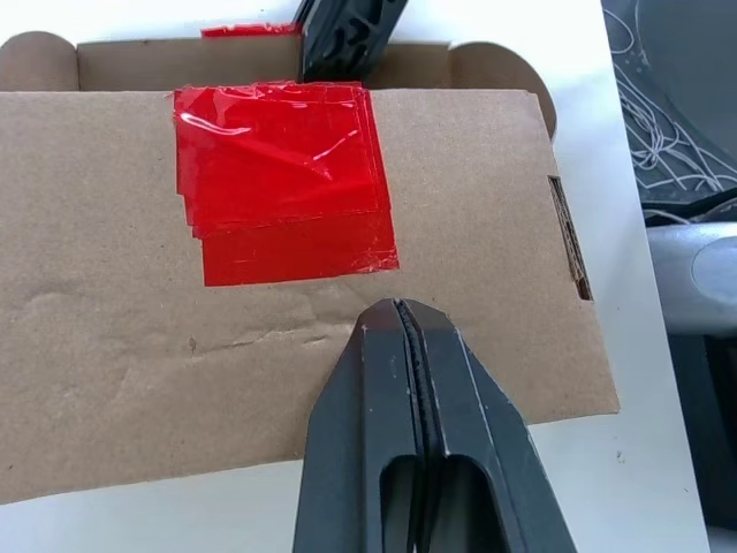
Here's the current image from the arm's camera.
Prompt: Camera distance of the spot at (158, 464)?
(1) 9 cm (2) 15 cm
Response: 1

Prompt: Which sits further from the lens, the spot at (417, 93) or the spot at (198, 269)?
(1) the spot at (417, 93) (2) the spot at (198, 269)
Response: 1

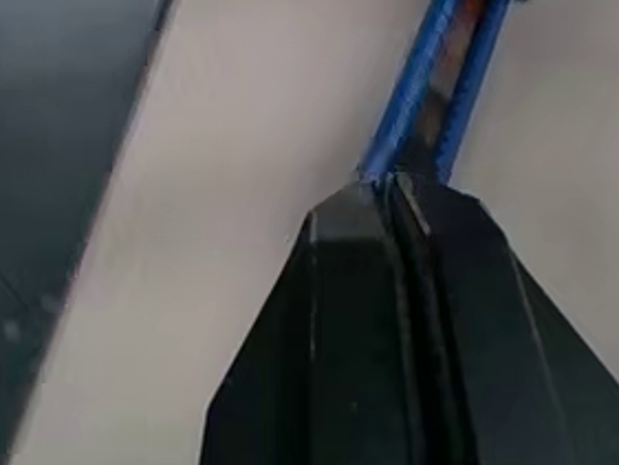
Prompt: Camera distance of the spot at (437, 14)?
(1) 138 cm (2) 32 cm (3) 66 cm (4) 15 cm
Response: 4

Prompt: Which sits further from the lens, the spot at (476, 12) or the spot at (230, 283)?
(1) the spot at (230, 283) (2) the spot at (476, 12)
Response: 2

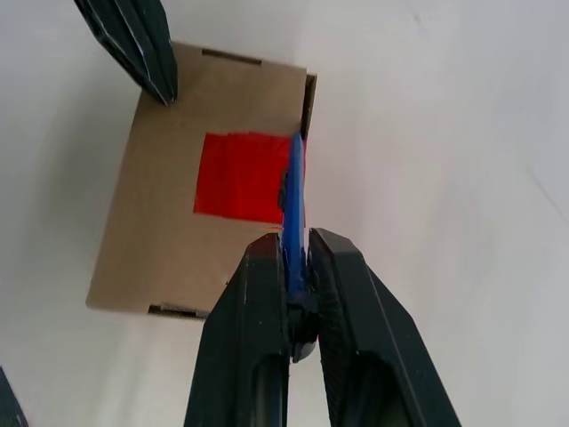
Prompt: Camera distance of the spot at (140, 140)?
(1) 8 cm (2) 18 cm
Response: 2

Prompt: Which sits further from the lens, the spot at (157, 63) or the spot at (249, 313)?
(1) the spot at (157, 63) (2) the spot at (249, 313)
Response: 1

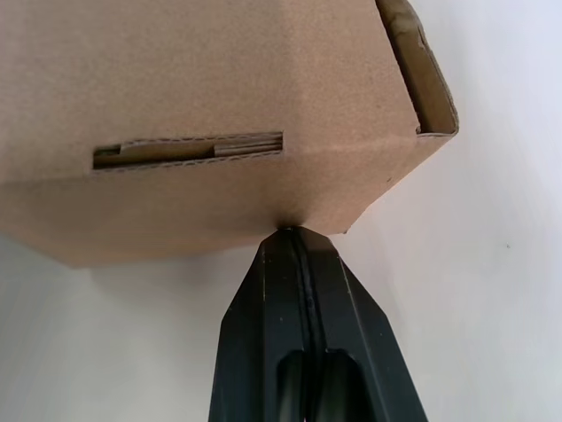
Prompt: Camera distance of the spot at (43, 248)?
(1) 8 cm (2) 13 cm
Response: 1

